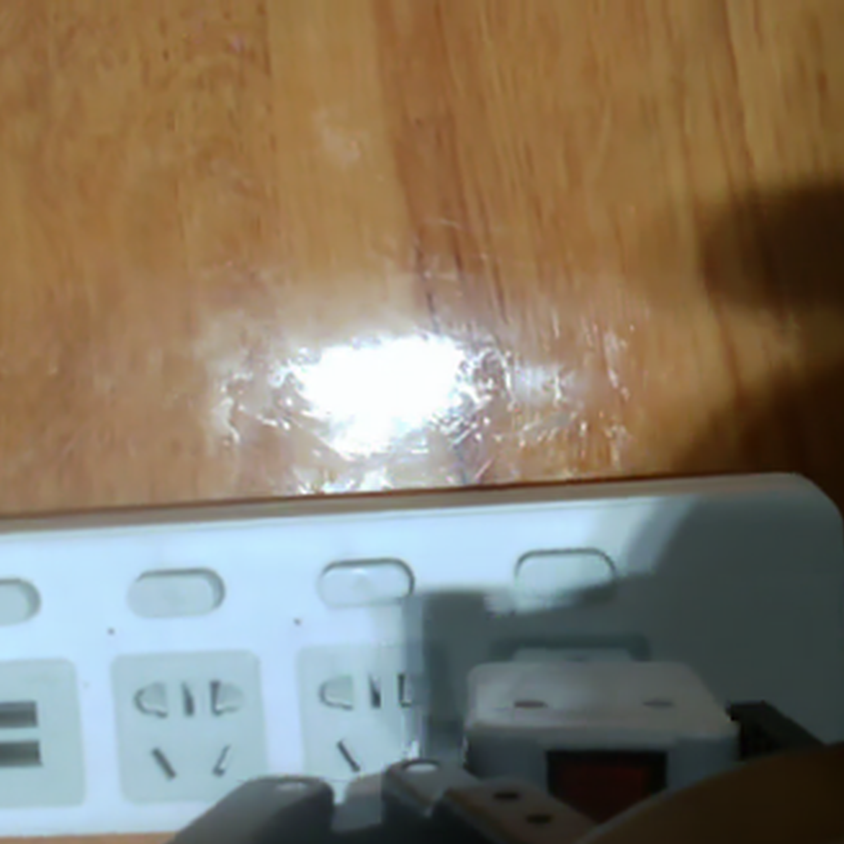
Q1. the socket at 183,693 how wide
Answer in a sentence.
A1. In reality, the socket at 183,693 is 0.033 meters wide.

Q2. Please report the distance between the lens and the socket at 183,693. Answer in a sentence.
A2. The socket at 183,693 sits 0.255 meters from the camera.

